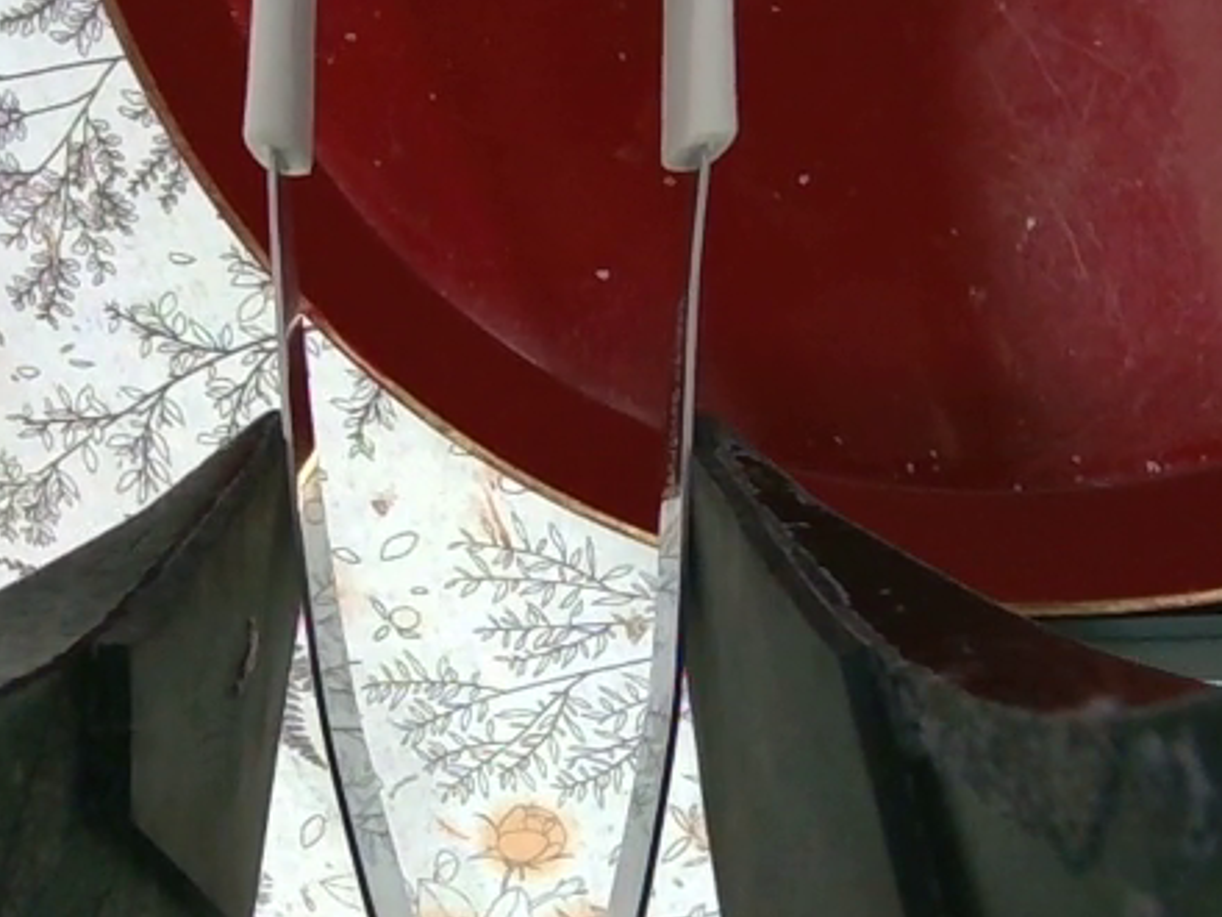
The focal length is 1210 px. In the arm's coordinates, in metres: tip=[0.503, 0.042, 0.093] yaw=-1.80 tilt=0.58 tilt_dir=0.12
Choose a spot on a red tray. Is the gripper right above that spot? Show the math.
Red tray: at (1181, 298)
Going straight down, the gripper lands at: (587, 248)
Gap right in the picture ≈ 0.104 m
Gap up in the picture ≈ -0.004 m
Picture right, in the arm's axes = (cos(yaw), sin(yaw)) = (cos(-1.80), sin(-1.80)) = (-0.227, -0.974)
Picture up, in the arm's axes = (-sin(yaw), cos(yaw)) = (0.974, -0.227)
Move = gap right * picture right + gap up * picture up = 0.104 * (-0.227, -0.974) + (-0.004) * (0.974, -0.227) = (-0.028, -0.100) m
Goal = tip + move = (0.503, 0.042) + (-0.028, -0.100) = (0.475, -0.058) m
Distance to move = sqrt((-0.028)^2 + (-0.100)^2) = 0.104 m
Lined up (within 0.02 m)? 0.104 >= 0.02, so no
